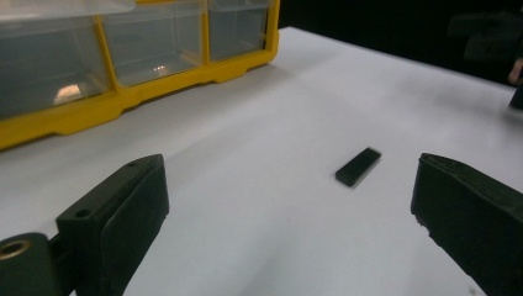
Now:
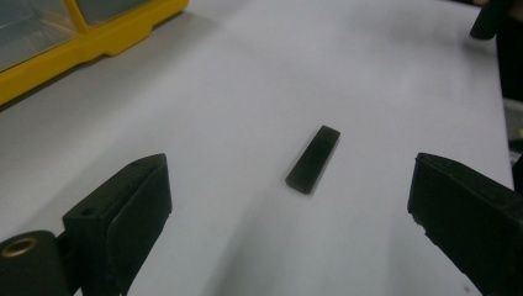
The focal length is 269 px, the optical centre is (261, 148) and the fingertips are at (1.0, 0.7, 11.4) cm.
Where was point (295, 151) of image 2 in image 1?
[344, 160]
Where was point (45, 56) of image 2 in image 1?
[182, 74]
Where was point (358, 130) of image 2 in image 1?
[397, 156]
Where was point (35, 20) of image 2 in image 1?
[176, 55]
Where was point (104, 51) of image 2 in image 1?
[213, 78]
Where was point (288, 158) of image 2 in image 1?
[338, 163]
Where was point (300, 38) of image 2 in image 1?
[358, 92]
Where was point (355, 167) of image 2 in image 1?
[391, 179]
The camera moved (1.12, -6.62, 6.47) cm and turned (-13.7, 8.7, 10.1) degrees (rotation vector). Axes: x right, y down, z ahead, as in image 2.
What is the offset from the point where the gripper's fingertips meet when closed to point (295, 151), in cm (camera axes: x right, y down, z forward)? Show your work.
Match in image 1: (344, 160)
Lens distortion: small
Corrected for the turn = (344, 160) rotated by (13.7, -8.7, -10.1) degrees = (298, 85)
Shift in y = 85 - 151 = -66 px
Pixels from centre = 85 - 148 = -63 px
Depth = (focal length * move down - pixels from centre * move ahead) / shift = (269 * (-6.62) - (-63) * 6.47) / (-66) = (-1780.78 - (-407.61)) / (-66) = -1373.17 / (-66) = 20.8 cm
Right of the camera = (x - centre x) * depth / focal length = (295 - 261) * 20.8 / 269 = 2.6 cm
Down from the camera = (y - centre y) * depth / focal length = (151 - 148) * 20.8 / 269 = 0.2 cm
Offset = (right, down, depth) - fingertips = (2.6, 0.2, 20.8) - (1.0, 0.7, 11.4) = (1.6, -0.5, 9.4) cm
Between the fingers? no
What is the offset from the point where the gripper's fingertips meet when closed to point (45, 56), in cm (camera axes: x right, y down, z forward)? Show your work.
Match in image 1: (182, 74)
Lens distortion: small
Corrected for the turn = (182, 74) rotated by (13.7, -8.7, -10.1) degrees = (104, 13)
Shift in x = 104 - 45 = 59 px
Pixels from centre = 104 - 261 = -157 px
Depth = (focal length * move right - pixels from centre * move ahead) / shift = (269 * 1.12 - (-157) * 6.47) / 59 = (301.28 - (-1015.79)) / 59 = 1317.07 / 59 = 22.3 cm
Right of the camera ~ -18.2 cm
Down from the camera ~ -7.8 cm
Offset = (right, down, depth) - fingertips = (-18.2, -7.8, 22.3) - (1.0, 0.7, 11.4) = (-19.2, -8.5, 10.9) cm
Between the fingers? no
